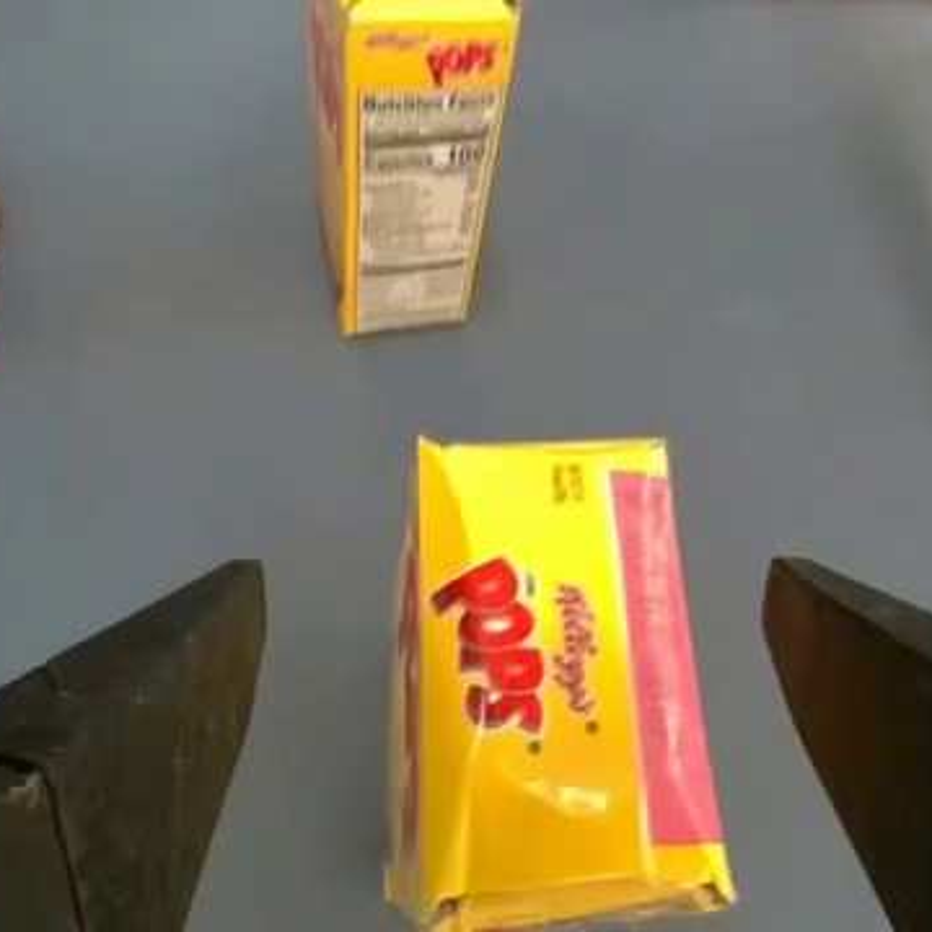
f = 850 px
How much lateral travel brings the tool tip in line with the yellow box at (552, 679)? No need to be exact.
3 millimetres to the right
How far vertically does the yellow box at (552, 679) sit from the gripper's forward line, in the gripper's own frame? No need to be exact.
15 millimetres down
